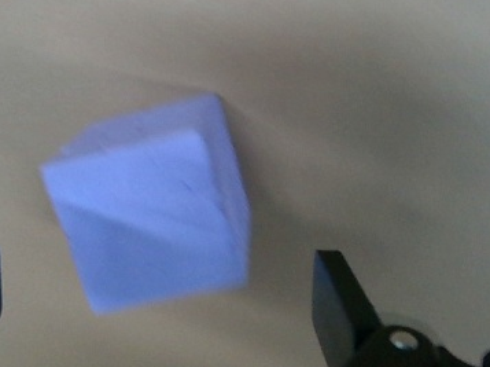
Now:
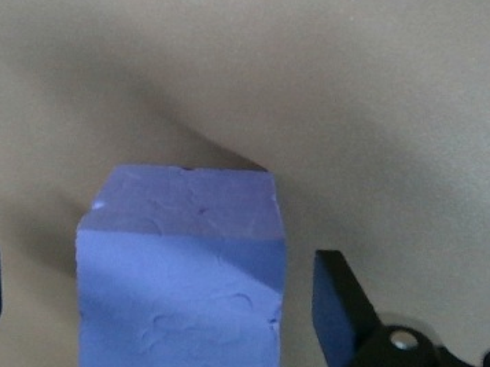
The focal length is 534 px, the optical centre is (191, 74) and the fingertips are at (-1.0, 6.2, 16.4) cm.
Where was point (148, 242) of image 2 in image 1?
[98, 165]
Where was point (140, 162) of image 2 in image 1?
[106, 118]
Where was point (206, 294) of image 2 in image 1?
[156, 192]
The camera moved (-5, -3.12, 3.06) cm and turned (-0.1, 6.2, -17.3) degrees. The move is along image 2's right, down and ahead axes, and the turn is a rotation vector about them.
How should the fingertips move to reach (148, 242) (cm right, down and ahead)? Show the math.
Same point in image 1: (98, 165)
Lens distortion: small
Without the rotation = (98, 165) rotated by (0.1, -6.2, 17.3) degrees = (14, 125)
Shift in x = 14 - 148 = -134 px
Pixels from centre = 14 - 191 = -177 px
Depth = (focal length · move right - pixels from centre · move ahead) / shift = (534 · (-5) - (-177) · 3.06) / (-134) = (-2670 - (-541.62)) / (-134) = -2128.38 / (-134) = 15.9 cm
Right of the camera = (x - centre x) · depth / focal length = (148 - 191) · 15.9 / 534 = -1.3 cm
Down from the camera = (y - centre y) · depth / focal length = (242 - 74) · 15.9 / 534 = 5.0 cm
From the fingertips = (right, down, depth) - fingertips = (-1.3, 5.0, 15.9) - (-1.0, 6.2, 16.4) = (-0.3, -1.2, -0.5) cm
Is that point where the fingertips would close? maybe
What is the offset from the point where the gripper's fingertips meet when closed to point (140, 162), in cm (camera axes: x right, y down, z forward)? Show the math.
Same point in image 1: (106, 118)
Lens distortion: small
Without the rotation = (106, 118) rotated by (0.1, -6.2, 17.3) degrees = (37, 81)
Shift in x = 37 - 140 = -103 px
Pixels from centre = 37 - 191 = -154 px
Depth = (focal length · move right - pixels from centre · move ahead) / shift = (534 · (-5) - (-154) · 3.06) / (-103) = (-2670 - (-471.24)) / (-103) = -2198.76 / (-103) = 21.3 cm
Right of the camera = (x - centre x) · depth / focal length = (140 - 191) · 21.3 / 534 = -2.0 cm
Down from the camera = (y - centre y) · depth / focal length = (162 - 74) · 21.3 / 534 = 3.5 cm
From the fingertips = (right, down, depth) - fingertips = (-2.0, 3.5, 21.3) - (-1.0, 6.2, 16.4) = (-1.0, -2.7, 4.9) cm
Is that point where the fingertips would close? no
